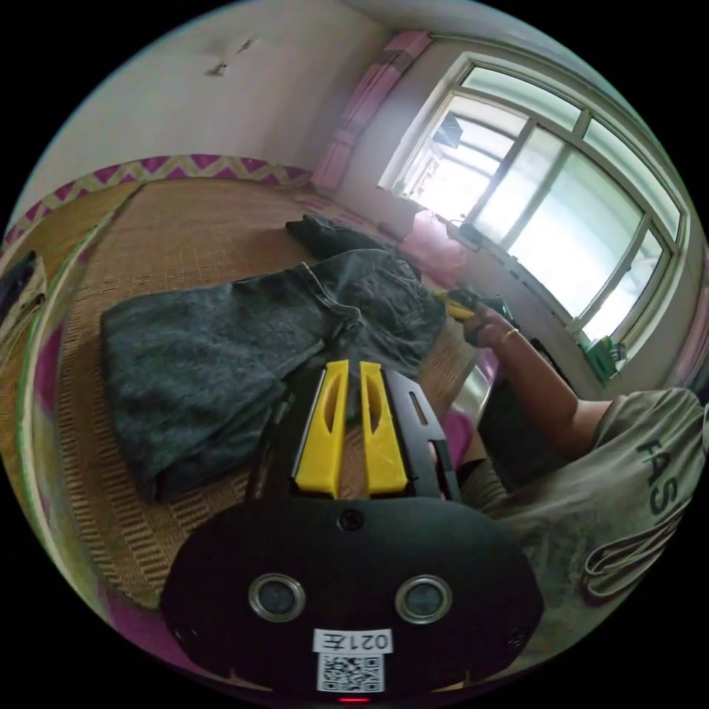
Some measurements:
1. Give me the depth of the pink bag. No need to be exact.
about 122cm
2. Where in the image can you see a dark garment?
(332, 233)
3. Estimate how far the spot at pixel (204, 275) lies from the spot at pixel (187, 250) in the physical scene. No need to be exact.
about 16cm
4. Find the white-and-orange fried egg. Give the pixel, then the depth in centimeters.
white-and-orange fried egg not found
5. The spot at pixel (233, 257) is how far from the camera? No need to be exact.
about 48cm
